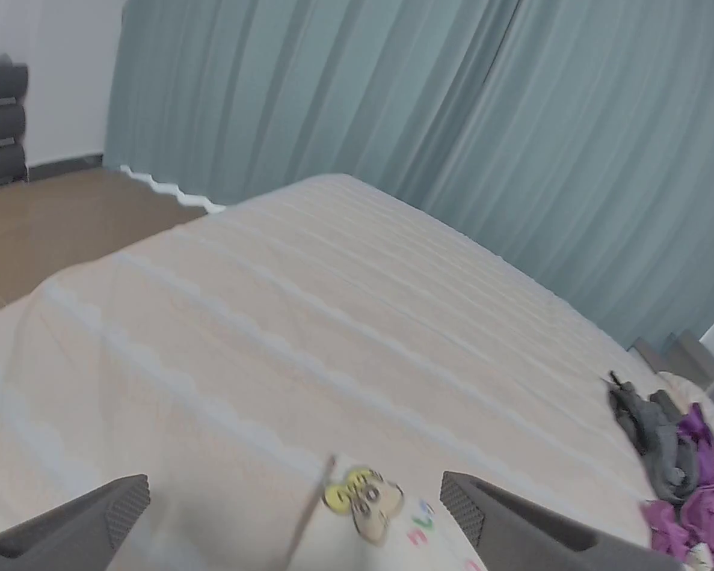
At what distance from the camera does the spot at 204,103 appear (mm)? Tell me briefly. The spot at 204,103 has a depth from the camera of 1218mm.
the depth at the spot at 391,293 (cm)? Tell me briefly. The spot at 391,293 sits 38cm from the camera.
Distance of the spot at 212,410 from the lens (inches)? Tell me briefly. The spot at 212,410 sits 6in from the camera.
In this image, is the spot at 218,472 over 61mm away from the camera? yep
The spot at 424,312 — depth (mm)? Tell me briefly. The range from the camera to the spot at 424,312 is 384mm.
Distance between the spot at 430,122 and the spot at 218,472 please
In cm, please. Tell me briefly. As the crow flies, the spot at 430,122 to the spot at 218,472 is 127cm.
